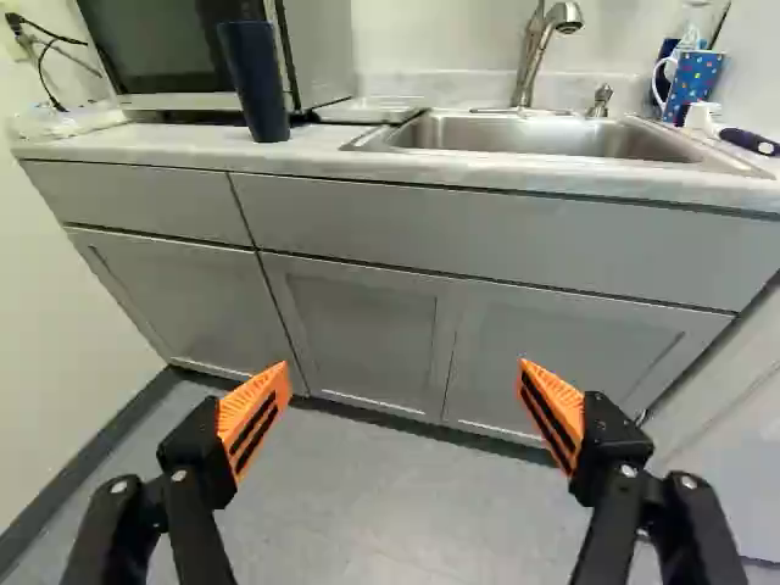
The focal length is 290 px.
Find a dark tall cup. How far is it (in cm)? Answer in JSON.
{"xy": [248, 39], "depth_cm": 43.6}
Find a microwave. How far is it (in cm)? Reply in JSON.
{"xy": [155, 48], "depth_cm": 59.9}
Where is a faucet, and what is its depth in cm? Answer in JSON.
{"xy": [564, 17], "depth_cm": 51.6}
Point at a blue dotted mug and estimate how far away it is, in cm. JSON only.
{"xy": [700, 67], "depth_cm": 59.0}
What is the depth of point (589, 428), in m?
0.116
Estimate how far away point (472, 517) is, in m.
0.799
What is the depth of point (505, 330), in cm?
60.1
